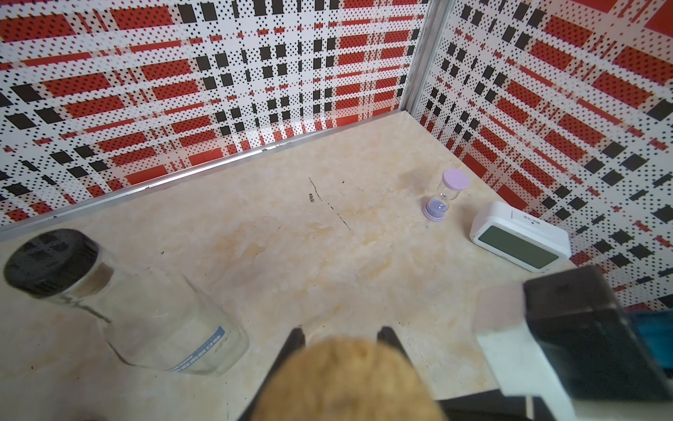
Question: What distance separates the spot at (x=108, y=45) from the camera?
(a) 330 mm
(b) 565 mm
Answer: a

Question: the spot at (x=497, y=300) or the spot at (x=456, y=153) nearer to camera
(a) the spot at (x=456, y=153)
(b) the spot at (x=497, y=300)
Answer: b

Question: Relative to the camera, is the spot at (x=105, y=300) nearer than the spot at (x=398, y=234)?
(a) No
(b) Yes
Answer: b

